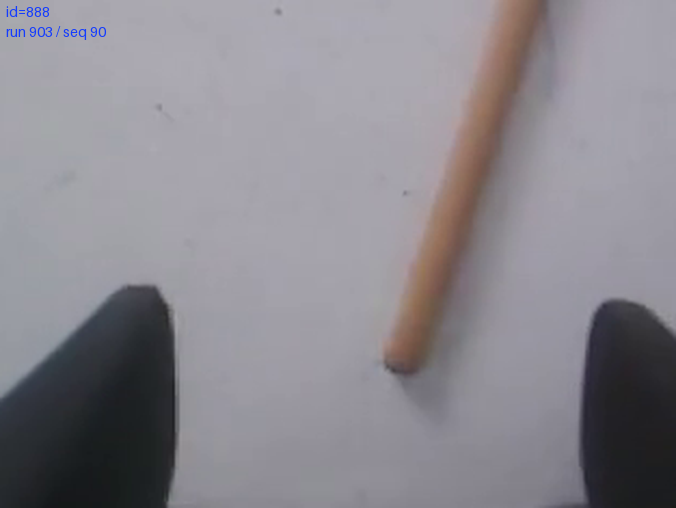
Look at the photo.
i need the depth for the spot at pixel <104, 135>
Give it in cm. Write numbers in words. Nineteen centimetres
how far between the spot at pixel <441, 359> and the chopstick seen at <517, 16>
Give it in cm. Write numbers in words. Six centimetres
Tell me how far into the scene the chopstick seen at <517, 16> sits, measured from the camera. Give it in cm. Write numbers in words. Eighteen centimetres
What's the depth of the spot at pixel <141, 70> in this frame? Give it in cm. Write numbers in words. Nineteen centimetres
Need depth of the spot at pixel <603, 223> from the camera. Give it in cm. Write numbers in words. Nineteen centimetres
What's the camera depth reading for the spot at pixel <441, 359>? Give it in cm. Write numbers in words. Nineteen centimetres
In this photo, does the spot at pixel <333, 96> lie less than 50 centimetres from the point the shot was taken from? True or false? True
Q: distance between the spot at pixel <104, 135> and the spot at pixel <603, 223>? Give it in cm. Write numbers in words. Nine centimetres
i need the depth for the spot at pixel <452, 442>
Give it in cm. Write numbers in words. Nineteen centimetres
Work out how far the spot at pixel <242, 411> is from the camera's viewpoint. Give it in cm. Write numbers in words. Nineteen centimetres
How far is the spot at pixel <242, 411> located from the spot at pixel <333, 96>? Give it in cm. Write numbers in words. Six centimetres
